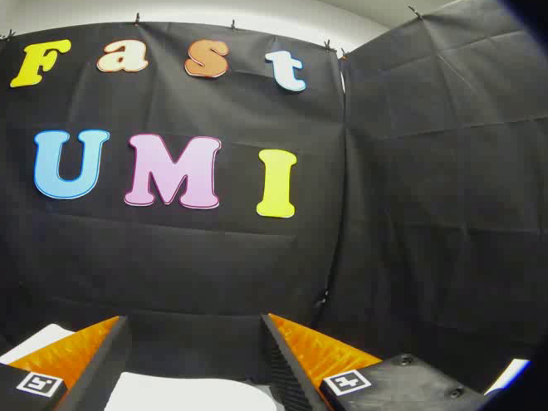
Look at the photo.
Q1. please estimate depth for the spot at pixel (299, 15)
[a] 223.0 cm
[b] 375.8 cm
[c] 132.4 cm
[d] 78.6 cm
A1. [c] 132.4 cm

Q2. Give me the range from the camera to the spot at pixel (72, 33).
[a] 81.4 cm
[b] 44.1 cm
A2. [a] 81.4 cm

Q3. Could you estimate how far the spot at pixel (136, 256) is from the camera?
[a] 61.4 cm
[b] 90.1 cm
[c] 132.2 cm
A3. [b] 90.1 cm

